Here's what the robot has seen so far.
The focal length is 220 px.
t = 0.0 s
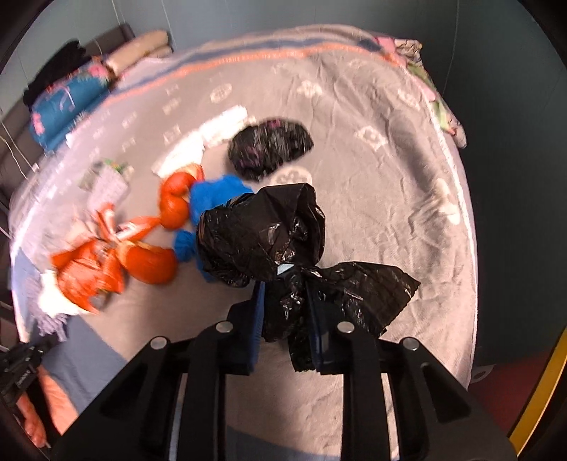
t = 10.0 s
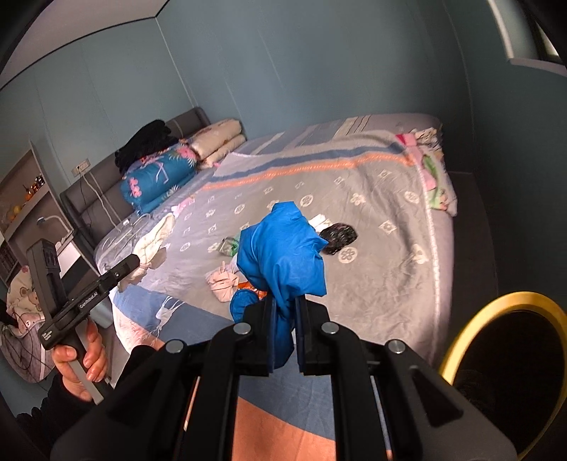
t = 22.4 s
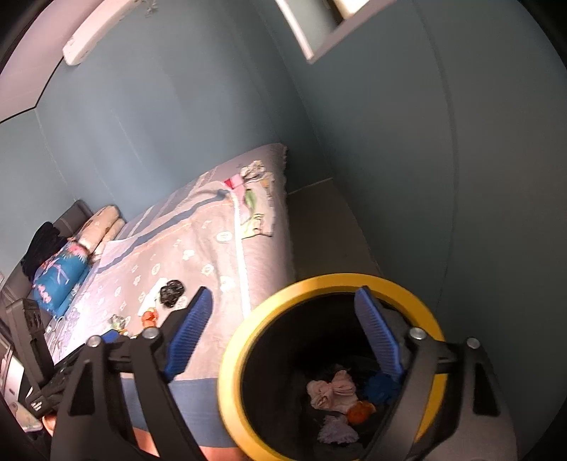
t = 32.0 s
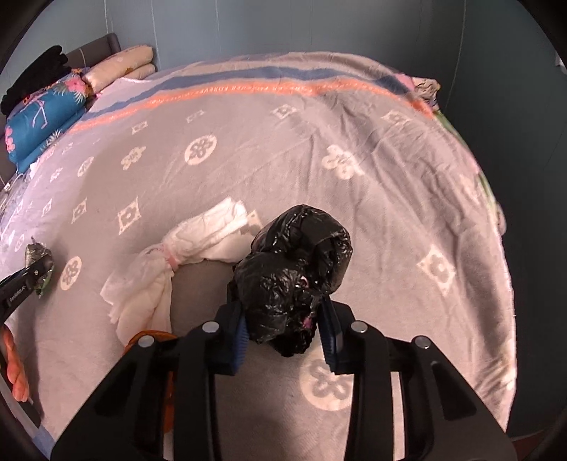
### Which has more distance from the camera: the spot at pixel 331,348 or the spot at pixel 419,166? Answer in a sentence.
The spot at pixel 419,166 lies farther out.

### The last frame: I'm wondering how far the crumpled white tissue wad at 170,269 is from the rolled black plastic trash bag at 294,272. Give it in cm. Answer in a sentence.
The distance is about 9.7 cm.

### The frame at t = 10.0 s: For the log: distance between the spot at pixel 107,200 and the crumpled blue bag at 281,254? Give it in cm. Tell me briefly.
Around 213.9 cm.

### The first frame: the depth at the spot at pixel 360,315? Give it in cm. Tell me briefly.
Depth: 10.4 cm.

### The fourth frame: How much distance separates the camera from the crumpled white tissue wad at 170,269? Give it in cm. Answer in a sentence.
It's about 14.1 cm away.

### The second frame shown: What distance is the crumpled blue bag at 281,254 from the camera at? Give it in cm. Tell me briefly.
Estimated at 11.9 cm.

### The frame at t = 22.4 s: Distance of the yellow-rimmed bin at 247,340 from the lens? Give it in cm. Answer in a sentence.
The yellow-rimmed bin at 247,340 sits about 27.0 cm away.

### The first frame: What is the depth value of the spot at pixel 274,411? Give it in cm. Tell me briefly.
11.3 cm or so.

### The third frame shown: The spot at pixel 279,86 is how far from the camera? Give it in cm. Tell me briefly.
133.4 cm from the camera.

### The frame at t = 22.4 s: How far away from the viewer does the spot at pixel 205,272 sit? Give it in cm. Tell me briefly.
Maybe 55.2 cm.

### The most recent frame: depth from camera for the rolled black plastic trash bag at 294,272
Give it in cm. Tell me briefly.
10.0 cm or so.

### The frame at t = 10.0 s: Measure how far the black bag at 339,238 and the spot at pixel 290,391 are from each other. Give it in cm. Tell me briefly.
31.3 cm or so.

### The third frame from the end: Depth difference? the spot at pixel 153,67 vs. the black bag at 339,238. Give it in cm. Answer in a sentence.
It's 120.5 cm farther away.

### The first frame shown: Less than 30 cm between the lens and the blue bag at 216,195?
Yes

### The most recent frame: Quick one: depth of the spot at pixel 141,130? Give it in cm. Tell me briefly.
Roughly 30.1 cm from the viewpoint.

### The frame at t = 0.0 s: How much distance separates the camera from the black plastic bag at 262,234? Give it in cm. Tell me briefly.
Approximately 11.9 cm.

